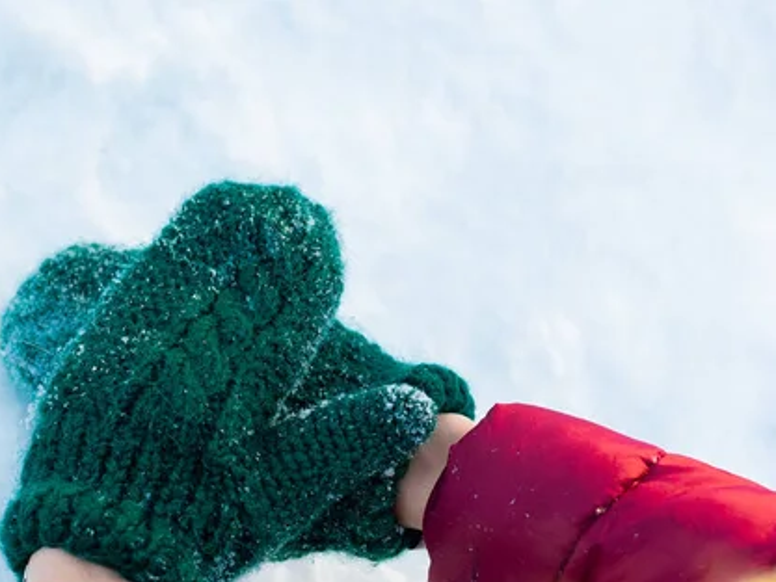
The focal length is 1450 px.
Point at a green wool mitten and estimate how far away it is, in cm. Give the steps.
Pixel: (324, 378)
Opposite edges: (19, 289), (399, 471)
Apparent span = √((399 − 19)² + (471 − 289)²) = 421 px
Physical span ≈ 23.0 cm
Depth = focal length × physical span / apparent span = 1450 × 23.0 / 421 = 79.2 cm
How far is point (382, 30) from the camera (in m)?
0.948
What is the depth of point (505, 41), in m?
0.956
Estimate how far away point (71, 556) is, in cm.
68.4
